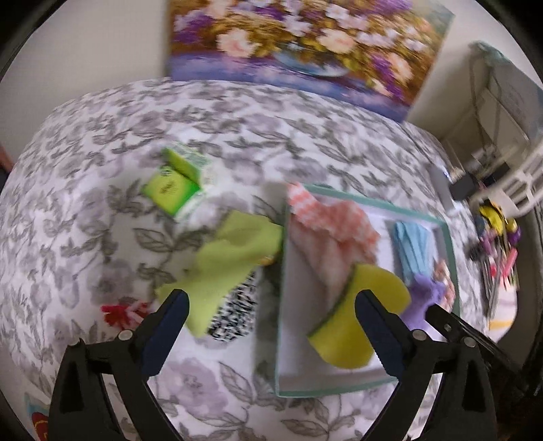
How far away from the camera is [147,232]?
0.221 meters

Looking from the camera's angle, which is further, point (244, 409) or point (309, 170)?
point (309, 170)

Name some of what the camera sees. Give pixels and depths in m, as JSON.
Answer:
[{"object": "green box", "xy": [173, 187], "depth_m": 0.223}, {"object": "black-and-white cloth", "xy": [237, 311], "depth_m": 0.181}, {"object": "green cloth", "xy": [234, 257], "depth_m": 0.171}, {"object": "red-and-white tuft", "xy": [122, 311], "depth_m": 0.164}]

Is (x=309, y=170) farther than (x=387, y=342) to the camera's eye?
Yes

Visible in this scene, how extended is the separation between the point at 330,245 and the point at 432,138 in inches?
23.16

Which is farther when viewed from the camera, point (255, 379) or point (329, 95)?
point (329, 95)

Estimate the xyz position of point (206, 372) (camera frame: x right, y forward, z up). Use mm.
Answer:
(-67, 174, -145)

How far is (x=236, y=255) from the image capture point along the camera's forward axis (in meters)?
0.172

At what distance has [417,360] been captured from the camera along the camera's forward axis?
0.051 m

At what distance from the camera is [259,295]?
0.710 ft

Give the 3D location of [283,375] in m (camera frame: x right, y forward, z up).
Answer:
(0.013, 0.184, -0.151)

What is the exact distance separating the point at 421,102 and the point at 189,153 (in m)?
0.628

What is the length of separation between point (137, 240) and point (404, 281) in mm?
346

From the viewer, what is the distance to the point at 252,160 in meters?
0.283

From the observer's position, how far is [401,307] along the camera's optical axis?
167mm

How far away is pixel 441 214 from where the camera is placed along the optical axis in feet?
1.053

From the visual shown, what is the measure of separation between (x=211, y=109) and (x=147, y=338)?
0.373 m

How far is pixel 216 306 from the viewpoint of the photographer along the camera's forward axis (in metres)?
0.157
